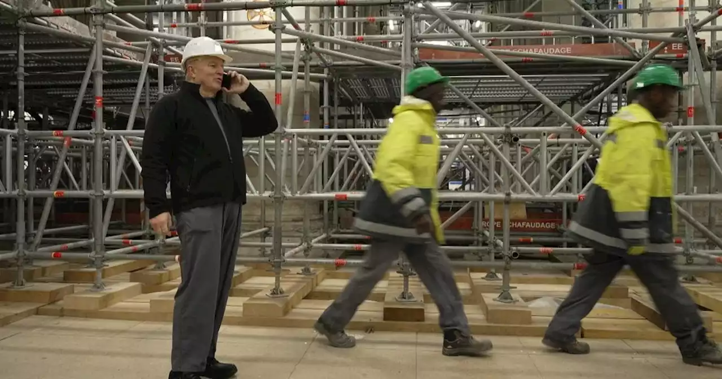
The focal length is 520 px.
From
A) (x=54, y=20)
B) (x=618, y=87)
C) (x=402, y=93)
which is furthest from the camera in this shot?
(x=618, y=87)

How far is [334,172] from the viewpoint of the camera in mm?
5801

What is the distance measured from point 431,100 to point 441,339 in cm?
200

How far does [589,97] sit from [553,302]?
598 cm

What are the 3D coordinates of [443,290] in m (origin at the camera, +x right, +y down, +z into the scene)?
(0.59, 0.72, 3.73)

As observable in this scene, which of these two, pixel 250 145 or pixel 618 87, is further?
pixel 618 87

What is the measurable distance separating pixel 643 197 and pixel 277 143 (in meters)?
2.99

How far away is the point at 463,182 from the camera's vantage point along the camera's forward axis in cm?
1017

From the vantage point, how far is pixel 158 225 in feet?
9.46

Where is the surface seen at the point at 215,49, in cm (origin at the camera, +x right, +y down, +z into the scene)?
(-84, -81, 301)

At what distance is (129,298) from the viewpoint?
548 centimetres

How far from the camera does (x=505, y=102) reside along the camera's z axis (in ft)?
34.5

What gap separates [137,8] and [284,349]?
350 centimetres

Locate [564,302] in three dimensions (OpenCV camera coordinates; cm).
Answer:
(150, 83, 386)

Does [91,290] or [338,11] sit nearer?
[91,290]

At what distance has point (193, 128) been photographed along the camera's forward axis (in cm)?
299

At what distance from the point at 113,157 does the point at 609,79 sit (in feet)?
23.4

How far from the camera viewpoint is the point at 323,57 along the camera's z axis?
7586 millimetres

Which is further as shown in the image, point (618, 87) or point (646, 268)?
point (618, 87)

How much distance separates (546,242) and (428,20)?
6327 millimetres

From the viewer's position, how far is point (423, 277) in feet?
12.3

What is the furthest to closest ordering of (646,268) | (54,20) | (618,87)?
(618,87) → (54,20) → (646,268)

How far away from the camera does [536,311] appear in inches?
193
